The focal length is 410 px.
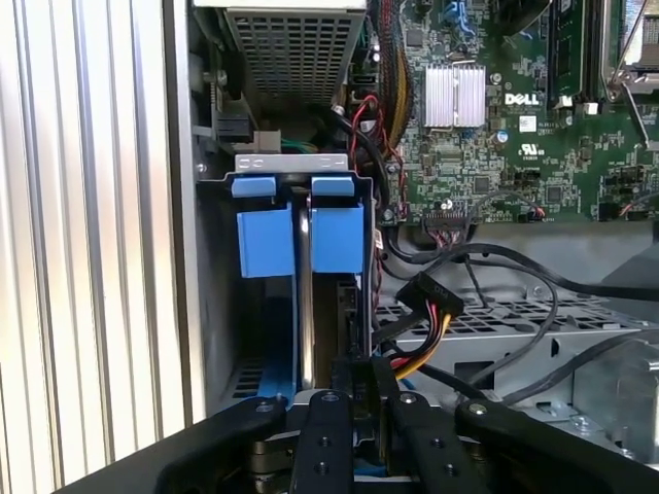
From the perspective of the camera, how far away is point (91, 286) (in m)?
0.312

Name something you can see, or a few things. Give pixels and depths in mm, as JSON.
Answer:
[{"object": "disk", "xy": [303, 310], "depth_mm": 173}]

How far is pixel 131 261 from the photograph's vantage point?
1.024 ft

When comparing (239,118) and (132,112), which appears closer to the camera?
(239,118)

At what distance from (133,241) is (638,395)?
0.328m

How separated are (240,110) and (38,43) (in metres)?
0.210

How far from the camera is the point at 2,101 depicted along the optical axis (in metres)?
0.291

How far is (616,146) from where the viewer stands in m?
0.310

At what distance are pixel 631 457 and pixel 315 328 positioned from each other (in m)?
0.160

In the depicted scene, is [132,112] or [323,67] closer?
[323,67]

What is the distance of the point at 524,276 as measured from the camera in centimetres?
32.2

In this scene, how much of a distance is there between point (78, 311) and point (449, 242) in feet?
0.946

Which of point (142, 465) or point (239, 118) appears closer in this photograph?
point (142, 465)

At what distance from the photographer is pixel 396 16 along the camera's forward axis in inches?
8.77

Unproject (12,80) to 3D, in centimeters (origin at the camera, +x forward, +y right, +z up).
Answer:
(29.0, -22.8, 12.3)

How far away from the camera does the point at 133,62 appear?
0.970 ft

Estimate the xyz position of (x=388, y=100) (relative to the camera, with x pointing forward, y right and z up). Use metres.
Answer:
(0.231, 0.033, 0.086)

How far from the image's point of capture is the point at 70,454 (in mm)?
321
